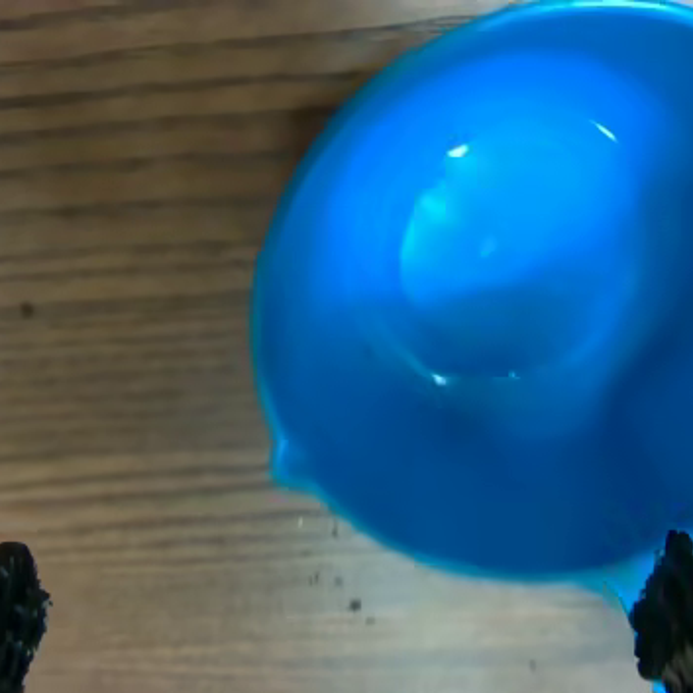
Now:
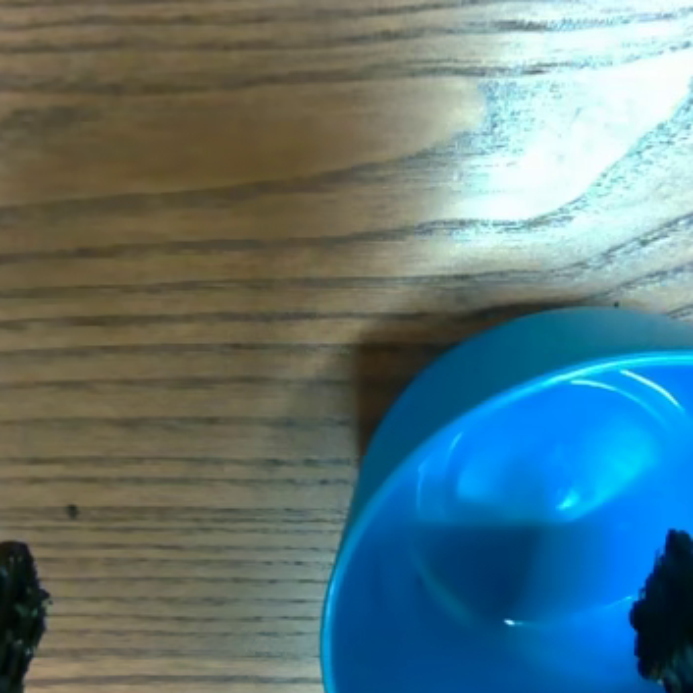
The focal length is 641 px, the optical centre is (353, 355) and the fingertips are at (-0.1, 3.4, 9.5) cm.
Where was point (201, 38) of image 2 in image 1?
out of view
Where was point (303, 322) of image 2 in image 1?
[234, 88]
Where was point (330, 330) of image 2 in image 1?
[264, 95]
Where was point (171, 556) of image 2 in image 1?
[129, 349]
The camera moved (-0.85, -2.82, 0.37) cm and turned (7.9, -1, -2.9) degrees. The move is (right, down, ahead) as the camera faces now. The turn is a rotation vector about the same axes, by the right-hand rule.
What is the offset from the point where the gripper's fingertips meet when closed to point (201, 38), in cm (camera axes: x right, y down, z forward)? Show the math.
In image 1: out of view, so can't triangulate
Depth ~ 11.0 cm
Right of the camera = (x - centre x) * depth / focal length = (201 - 353) * 11.0 / 641 = -2.6 cm
Down from the camera = (y - centre y) * depth / focal length = (38 - 355) * 11.0 / 641 = -5.4 cm
Offset = (right, down, depth) - fingertips = (-2.6, -5.4, 11.0) - (-0.1, 3.4, 9.5) = (-2.5, -8.8, 1.5) cm
Between the fingers? no
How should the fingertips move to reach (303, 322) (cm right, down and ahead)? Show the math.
In image 1: (234, 88)
Lens distortion: small
Corrected for the turn = (234, 88) rotated by (-7.9, 1, 2.9) degrees = (262, 182)
Parallax in y = 182 - 322 = -140 px
Pixels from centre = 182 - 355 = -173 px
Depth = (focal length * move down - pixels from centre * move ahead) / parallax = (641 * (-2.82) - (-173) * 0.37) / (-140) = (-1807.62 - (-64.01)) / (-140) = -1743.61 / (-140) = 12.5 cm
Right of the camera = (x - centre x) * depth / focal length = (303 - 353) * 12.5 / 641 = -1.0 cm
Down from the camera = (y - centre y) * depth / focal length = (322 - 355) * 12.5 / 641 = -0.6 cm
Offset = (right, down, depth) - fingertips = (-1.0, -0.6, 12.5) - (-0.1, 3.4, 9.5) = (-0.9, -4.0, 3.0) cm
Between the fingers? no
